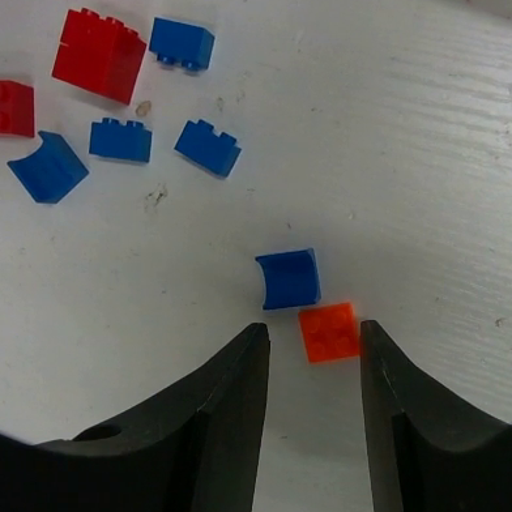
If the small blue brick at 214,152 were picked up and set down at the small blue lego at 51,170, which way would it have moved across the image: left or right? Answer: left
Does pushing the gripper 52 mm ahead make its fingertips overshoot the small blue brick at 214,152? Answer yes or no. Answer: Yes.
